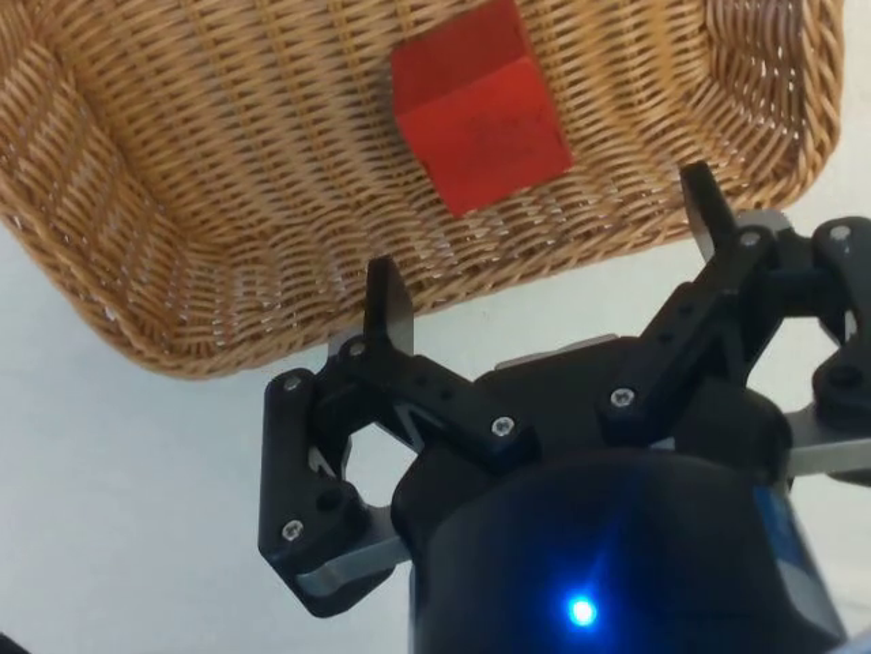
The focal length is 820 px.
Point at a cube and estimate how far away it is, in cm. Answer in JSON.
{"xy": [478, 105], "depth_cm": 28.3}
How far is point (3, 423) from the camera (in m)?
0.458
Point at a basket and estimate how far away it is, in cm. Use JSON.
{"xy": [162, 205], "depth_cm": 35.7}
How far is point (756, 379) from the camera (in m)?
0.499
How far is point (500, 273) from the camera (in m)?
0.336
